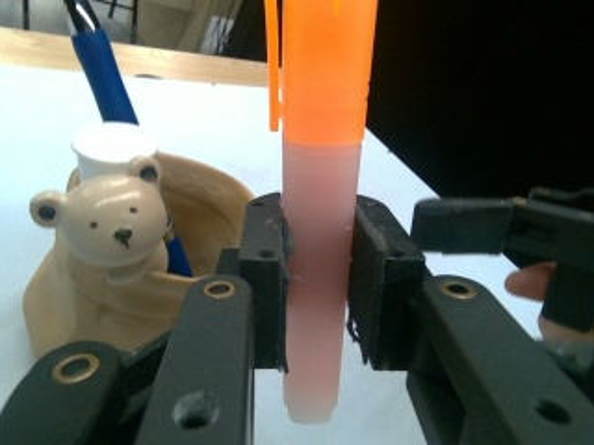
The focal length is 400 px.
What's the straight distance from the blue pen at pixel (101,76) over to the tan bear-shaped pen holder at pixel (65,299)? Use centimetres. Tell me briefly. Just about 7.7 cm.
What's the straight distance from the spot at (275,388) over to the spot at (136,75)? Use centimetres. Tell me briefly. Just about 33.6 cm.
What's the straight distance from the spot at (218,188) over to the spot at (43,308)? Use centimetres. Tell me briefly. Just about 8.3 cm.
What's the straight distance from the spot at (342,169) over to the spot at (149,104)? Use centimetres. Tell me briefly. Just about 29.1 cm.
The spot at (149,104) vs the tan bear-shaped pen holder at pixel (65,299): is the first one nearer the camera? no
Can you tell if the blue pen at pixel (101,76) is more than 20 cm away from the camera? no
Camera-wise, the spot at (275,388) or the spot at (457,123), which is closer? Answer in a sentence. The spot at (275,388) is closer to the camera.
how far away is the spot at (136,75) from the camera in this shot
Use centimetres. Tell me briefly. Around 39.4 cm.
